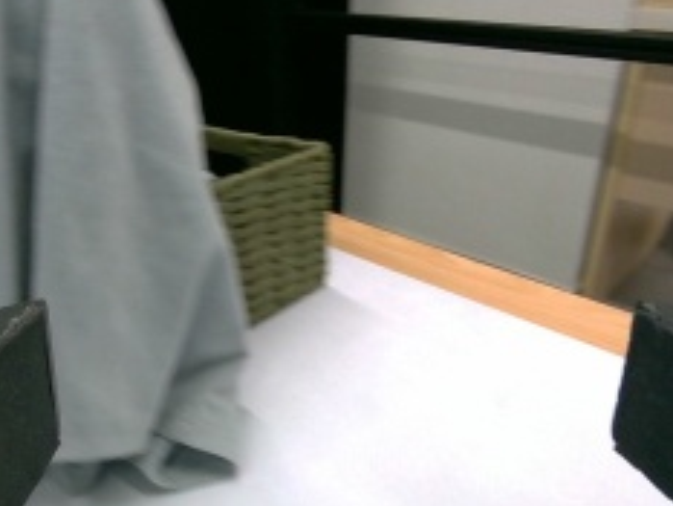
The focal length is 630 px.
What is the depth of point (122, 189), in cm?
29.4
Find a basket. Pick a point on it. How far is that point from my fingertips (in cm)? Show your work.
Where the fingertips would meet: pixel (328, 334), depth ≈ 11.2 cm
Basket: pixel (270, 169), depth ≈ 42.9 cm
Ahead = object depth - fingertip depth = 42.9 - 11.2 = 31.7 cm
Right of the fingertips ≈ -1.4 cm
Down from the fingertips ≈ -9.0 cm
Total distance = √(ahead² + right² + down²) = √(31.7² + (-1.4)² + (-9.0)²) = 33.0 cm
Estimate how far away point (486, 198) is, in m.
1.59
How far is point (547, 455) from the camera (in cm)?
34.1
